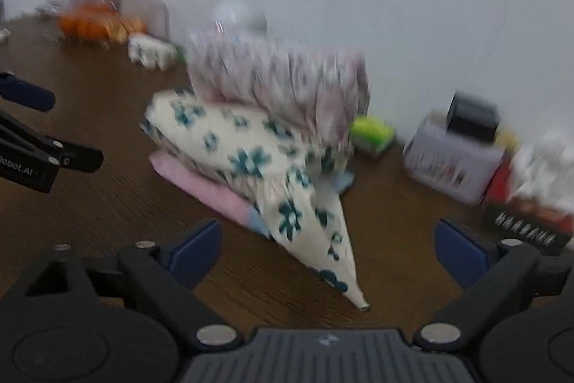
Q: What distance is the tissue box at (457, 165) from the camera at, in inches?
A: Roughly 16.0in
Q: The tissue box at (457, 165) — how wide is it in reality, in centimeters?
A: Roughly 6.6cm
